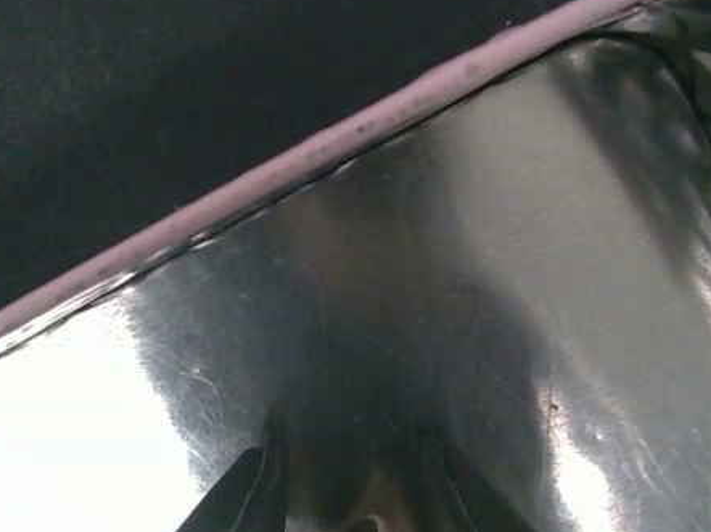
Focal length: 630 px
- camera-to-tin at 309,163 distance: 94 millimetres
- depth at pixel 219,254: 94 millimetres
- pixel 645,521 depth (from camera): 99 millimetres
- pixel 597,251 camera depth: 94 millimetres
